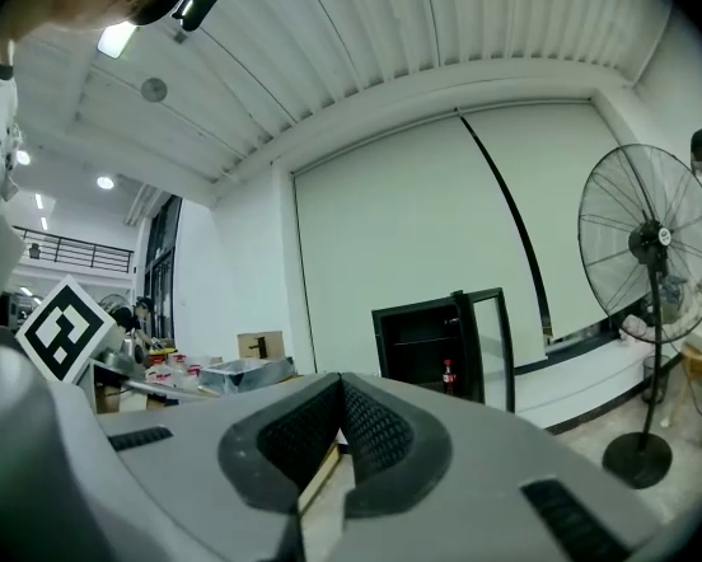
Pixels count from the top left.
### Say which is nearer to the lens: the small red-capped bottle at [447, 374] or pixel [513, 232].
The small red-capped bottle at [447, 374] is closest.

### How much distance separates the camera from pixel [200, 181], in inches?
That's 76.4 inches.

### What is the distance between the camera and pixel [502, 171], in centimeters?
113.2 centimeters from the camera.

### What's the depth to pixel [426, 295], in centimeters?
Roughly 126.3 centimeters.

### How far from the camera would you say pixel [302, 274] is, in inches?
That's 66.1 inches.

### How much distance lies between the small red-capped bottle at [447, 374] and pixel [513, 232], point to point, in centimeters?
They're about 105.8 centimeters apart.

